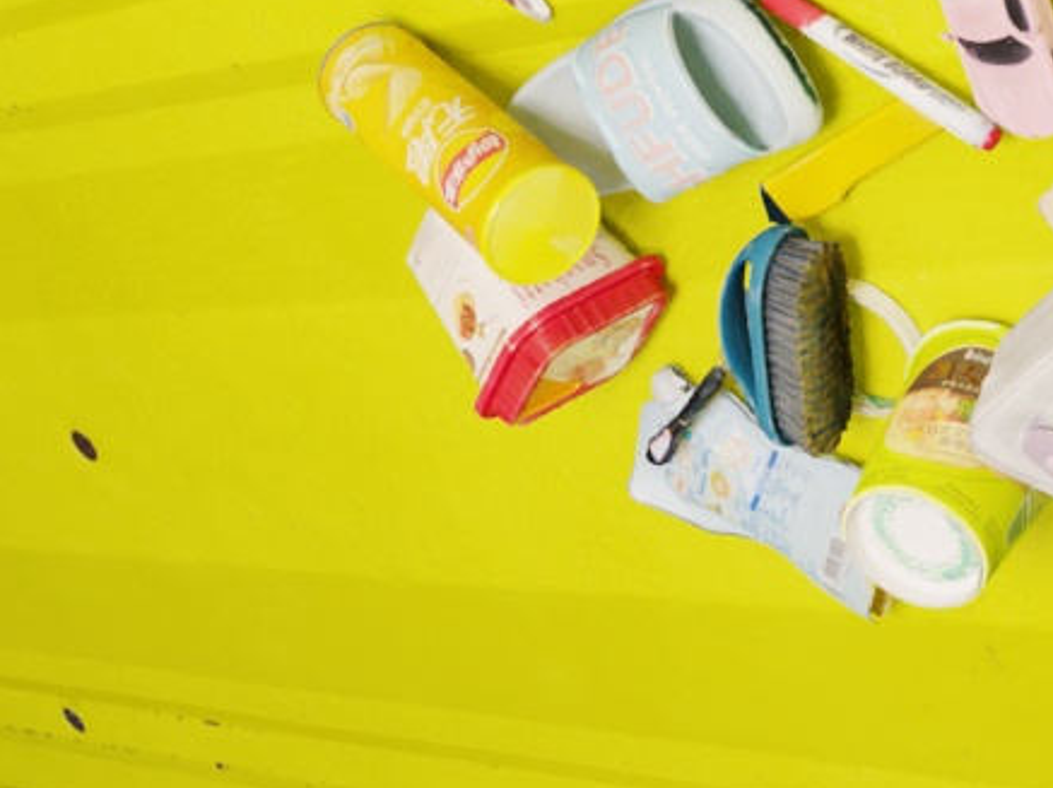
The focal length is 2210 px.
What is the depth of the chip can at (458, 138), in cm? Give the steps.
Edges: (340, 36), (576, 265)
Physical size across the line of sight ≈ 18.5 cm
Apparent size = √((576 − 340)² + (265 − 36)²) = 329 px
Distance from the camera = focal length × physical size ÷ apparent size = 2210 × 18.5 ÷ 329 = 124.3 cm
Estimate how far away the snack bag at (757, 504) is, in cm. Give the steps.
Edges: (631, 470), (885, 603)
Physical size across the line of sight ≈ 17.2 cm
Apparent size = √((885 − 631)² + (603 − 470)²) = 287 px
Distance from the camera = focal length × physical size ÷ apparent size = 2210 × 17.2 ÷ 287 = 132.4 cm
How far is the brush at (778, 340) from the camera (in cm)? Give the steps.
Edges: (780, 224), (795, 447)
Physical size across the line of sight ≈ 12.2 cm
Apparent size = √((795 − 780)² + (447 − 224)²) = 224 px
Distance from the camera = focal length × physical size ÷ apparent size = 2210 × 12.2 ÷ 224 = 120.4 cm
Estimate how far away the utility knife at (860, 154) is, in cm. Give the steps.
Edges: (769, 215), (917, 113)
Physical size across the line of sight ≈ 9.4 cm
Apparent size = √((917 − 769)² + (215 − 113)²) = 180 px
Distance from the camera = focal length × physical size ÷ apparent size = 2210 × 9.4 ÷ 180 = 115.4 cm
